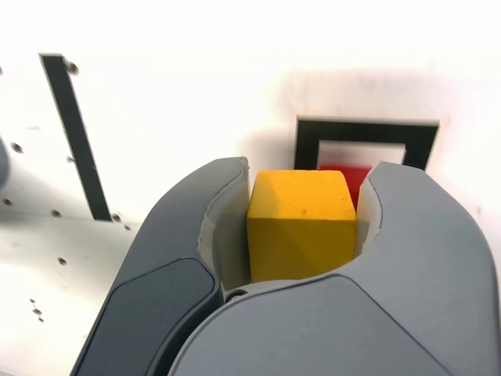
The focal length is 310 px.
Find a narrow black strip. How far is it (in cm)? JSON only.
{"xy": [55, 64], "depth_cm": 22.5}
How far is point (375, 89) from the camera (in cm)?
20.3
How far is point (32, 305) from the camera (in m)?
0.386
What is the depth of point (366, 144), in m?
0.223
